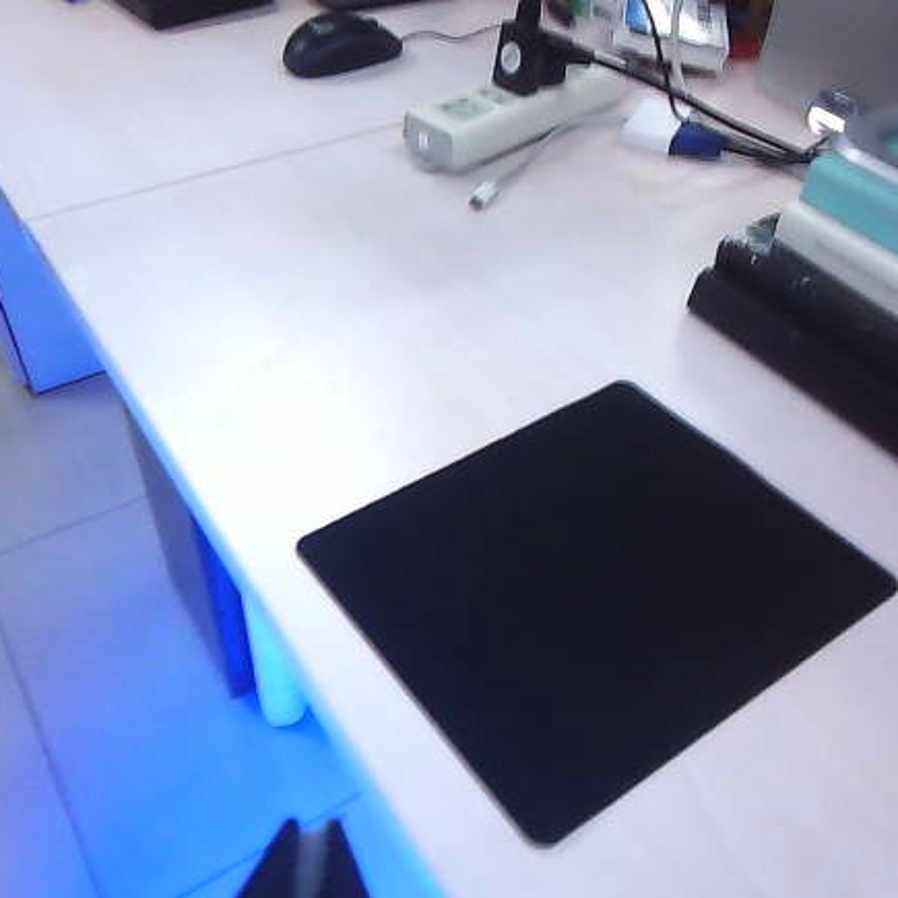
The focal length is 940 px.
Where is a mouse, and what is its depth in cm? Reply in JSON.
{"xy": [337, 40], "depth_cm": 81.9}
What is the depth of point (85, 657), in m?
1.306
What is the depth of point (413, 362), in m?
0.547
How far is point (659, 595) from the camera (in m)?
0.427
